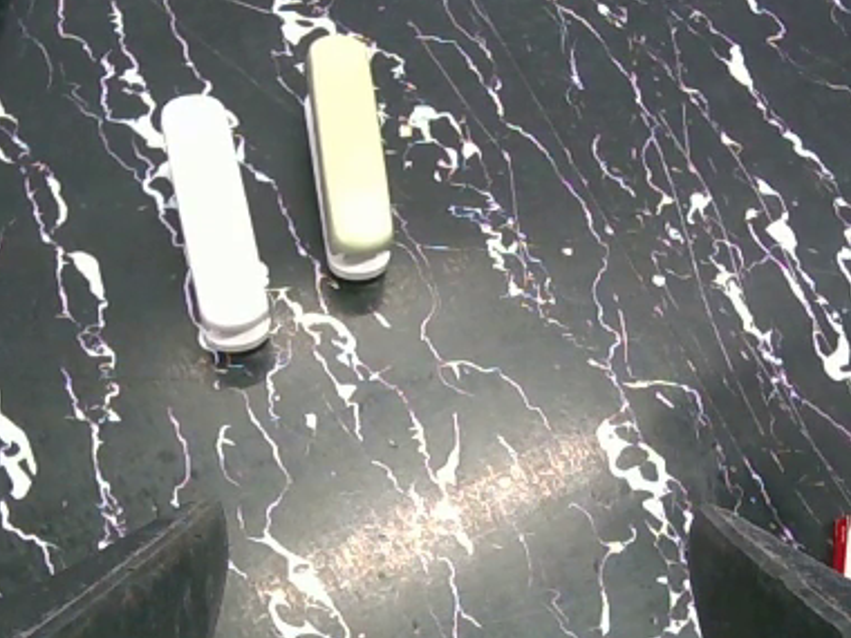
Gripper needs to go left or right to reach the white bar near column 227, row 271? Answer: Left
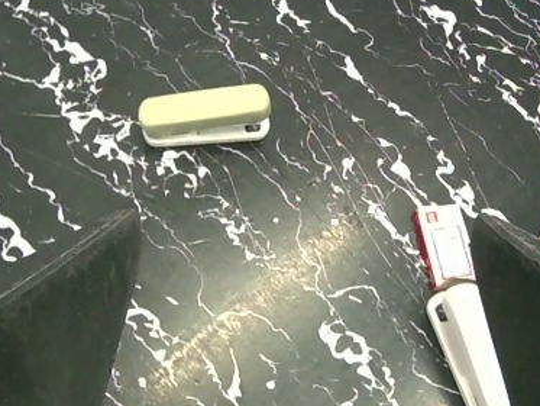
Gripper needs to go left or right to reach the red-and-white box near column 443, row 239? Answer: Right
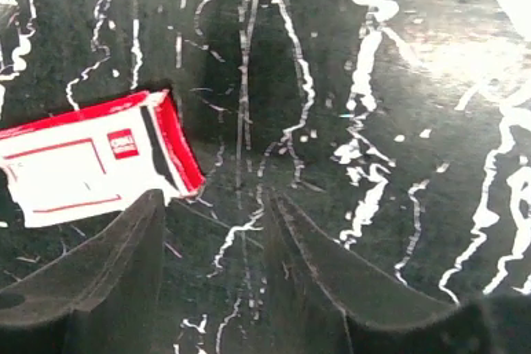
Gripper needs to go left or right to reach the small red-and-white box near column 81, row 163? Answer: Left
